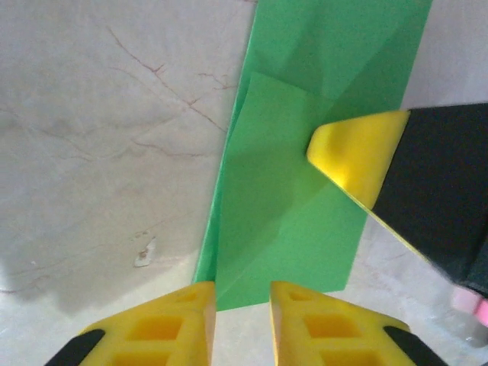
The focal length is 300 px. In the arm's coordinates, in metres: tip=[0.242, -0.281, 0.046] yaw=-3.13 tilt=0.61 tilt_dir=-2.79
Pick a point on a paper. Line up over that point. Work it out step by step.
Paper: at (305, 114)
Where the gripper would land: (201, 259)
Gap right in the image ≈ 0.048 m
Gap up in the image ≈ 0.053 m
Image right, in the arm's axes = (cos(yaw), sin(yaw)) = (cos(-3.13), sin(-3.13)) = (-1.000, -0.012)
Image up, in the arm's axes = (-sin(yaw), cos(yaw)) = (0.012, -1.000)
Move = gap right × image right + gap up × image up = 0.048 × (-1.000, -0.012) + 0.053 × (0.012, -1.000) = (-0.047, -0.054) m
New position = tip + move = (0.242, -0.281) + (-0.047, -0.054) = (0.195, -0.335) m
Length of the move = √((-0.047)² + (-0.054)²) = 0.072 m
Lined up to begin with (within 0.02 m)? 0.072 ≥ 0.02, so no
